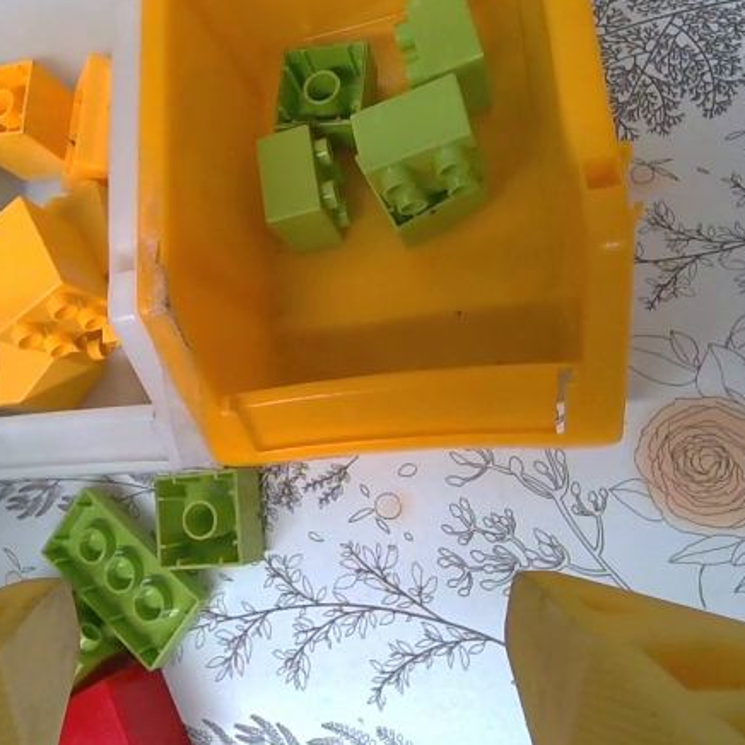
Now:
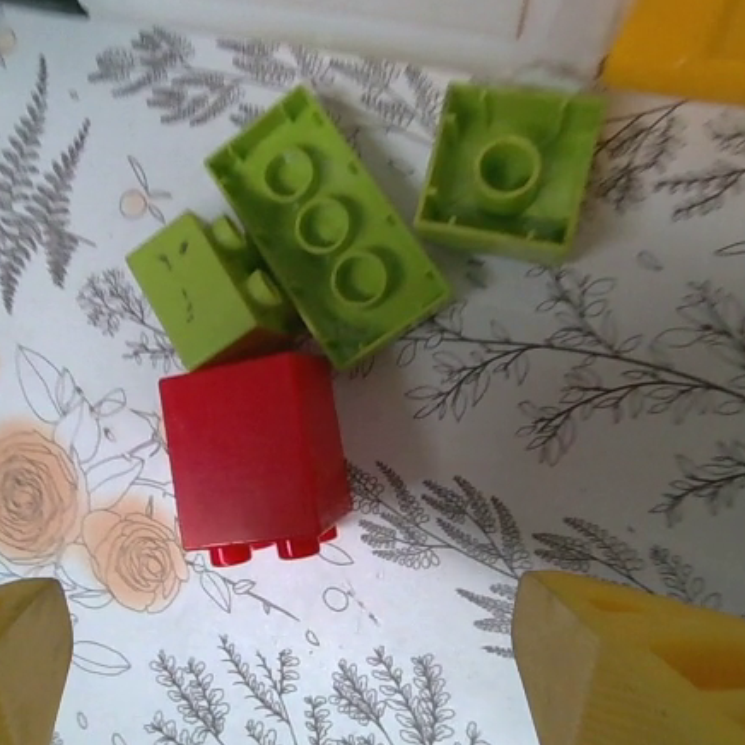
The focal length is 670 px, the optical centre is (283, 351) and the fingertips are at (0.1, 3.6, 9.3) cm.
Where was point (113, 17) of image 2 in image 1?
out of view
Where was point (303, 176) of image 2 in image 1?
[101, 543]
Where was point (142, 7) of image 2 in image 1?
out of view
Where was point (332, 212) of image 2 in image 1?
[122, 563]
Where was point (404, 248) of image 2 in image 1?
[167, 576]
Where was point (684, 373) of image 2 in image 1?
[356, 604]
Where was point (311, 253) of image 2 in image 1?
[117, 594]
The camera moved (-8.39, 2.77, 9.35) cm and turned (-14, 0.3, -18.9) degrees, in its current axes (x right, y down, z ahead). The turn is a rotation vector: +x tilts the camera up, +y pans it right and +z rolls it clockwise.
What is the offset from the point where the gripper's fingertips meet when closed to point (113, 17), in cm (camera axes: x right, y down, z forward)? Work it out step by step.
In image 1: out of view, so can't triangulate
Estimated depth ≈ 16.2 cm
Right of the camera ≈ -4.2 cm
Down from the camera ≈ -8.2 cm
Offset = (right, down, depth) − fingertips = (-4.2, -8.2, 16.2) − (0.1, 3.6, 9.3) = (-4.3, -11.8, 6.9) cm
Is that point where the fingertips would close? no
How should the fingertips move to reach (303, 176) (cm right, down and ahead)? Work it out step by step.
In image 1: (101, 543)
Lens distortion: small
Without the rotation = (101, 543) rotated by (14, -0.3, 18.9) degrees = (78, 310)
Shift in x = 78 − 303 = -225 px
Pixels from centre = 78 − 283 = -205 px
Depth = (focal length × move right − pixels from centre × move ahead) ÷ shift = (670 × (-8.39) − (-205) × 9.35) ÷ (-225) = (-5621.3 − (-1916.75)) ÷ (-225) = -3704.55 ÷ (-225) = 16.5 cm
Right of the camera = (x − centre x) × depth ÷ focal length = (303 − 283) × 16.5 ÷ 670 = 0.5 cm
Down from the camera = (y − centre y) × depth ÷ focal length = (176 − 351) × 16.5 ÷ 670 = -4.3 cm
Offset = (right, down, depth) − fingertips = (0.5, -4.3, 16.5) − (0.1, 3.6, 9.3) = (0.4, -7.9, 7.2) cm
Is that point where the fingertips would close? no
